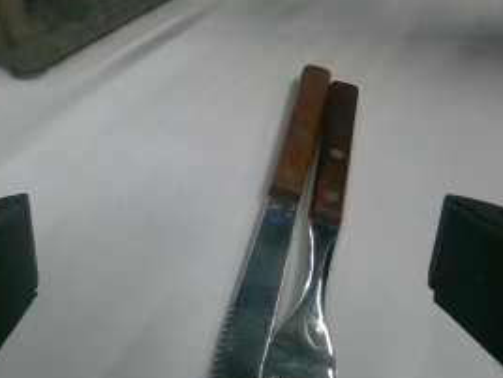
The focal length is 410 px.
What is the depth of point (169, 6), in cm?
28.0
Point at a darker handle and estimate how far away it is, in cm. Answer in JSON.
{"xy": [295, 157], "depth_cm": 18.2}
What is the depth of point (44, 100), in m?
0.203
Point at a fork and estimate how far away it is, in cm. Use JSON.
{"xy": [299, 367], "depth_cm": 13.0}
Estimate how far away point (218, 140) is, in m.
0.200
